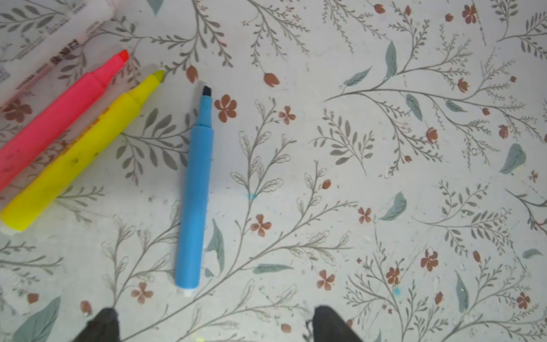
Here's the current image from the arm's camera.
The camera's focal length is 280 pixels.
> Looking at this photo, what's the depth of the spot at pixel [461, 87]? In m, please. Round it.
0.27 metres
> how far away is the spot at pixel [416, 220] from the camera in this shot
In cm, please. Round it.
25 centimetres
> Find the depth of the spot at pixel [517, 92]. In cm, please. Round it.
30 centimetres
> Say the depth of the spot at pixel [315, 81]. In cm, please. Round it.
22 centimetres
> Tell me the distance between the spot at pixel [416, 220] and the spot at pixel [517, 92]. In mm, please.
154 millimetres
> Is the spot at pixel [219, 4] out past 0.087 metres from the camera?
Yes
